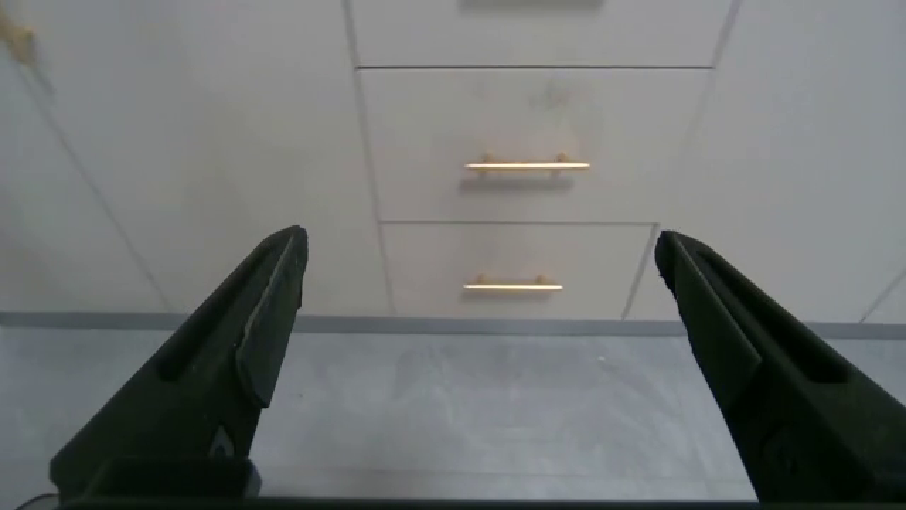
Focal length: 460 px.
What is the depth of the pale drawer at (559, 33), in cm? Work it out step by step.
True size ~ 40.6 cm
Endpoints: (356, 33), (719, 33)
Apparent size = 719 - 356 = 363 px
Distance = focal length * true size / apparent size = 460 * 40.6 / 363 = 51.4 cm
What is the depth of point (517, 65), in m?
0.539
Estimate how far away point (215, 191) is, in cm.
67.5
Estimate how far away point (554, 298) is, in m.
0.840
